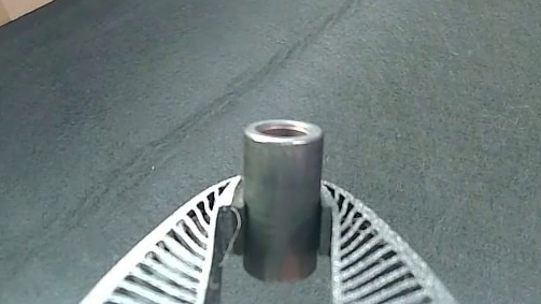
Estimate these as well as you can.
[request] is the dark sleeve over 0.01 m wide
Write 1 for yes and 0 for no.
[reply] 1
[request] The length of the dark sleeve is what? Tell me briefly.
[reply] 0.04 m, roughly.
[request] How far is the dark sleeve from where the picture was taken? Tell me briefly.
[reply] Depth: 0.12 m.
